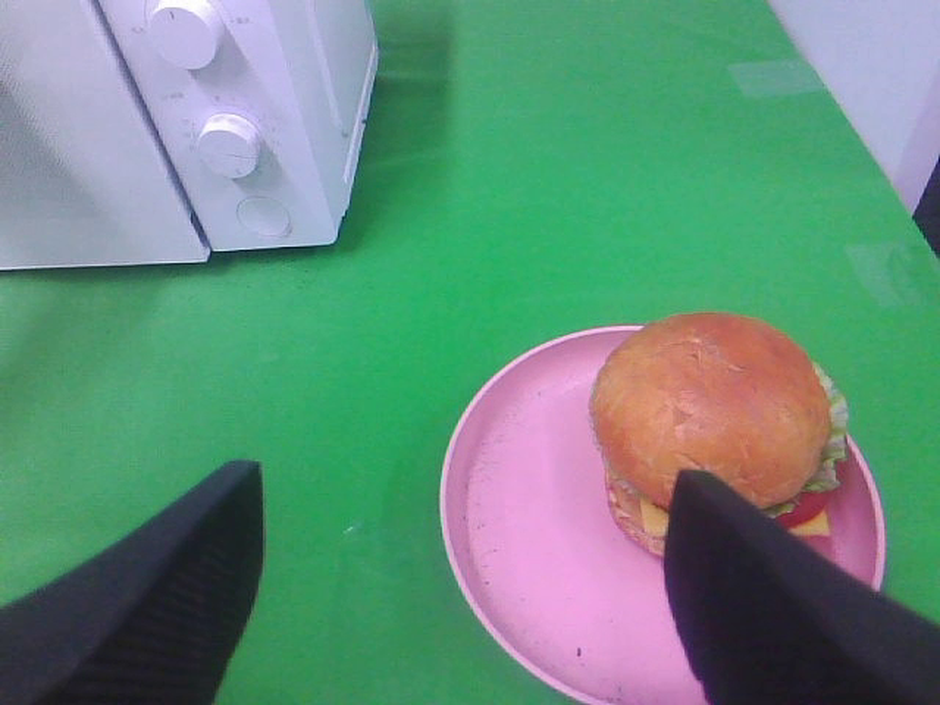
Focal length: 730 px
In the direction the fingers point, how far is the burger at pixel (x=713, y=410) ahead of the jaws? Give it in millimeters.
=> 161 mm.
How far are the fingers' ends from the pink plate at pixel (x=535, y=560)? Give it in millimeters.
=> 251 mm.
The burger at pixel (x=713, y=410) is on the left or the right of the end effector?
=> Right.
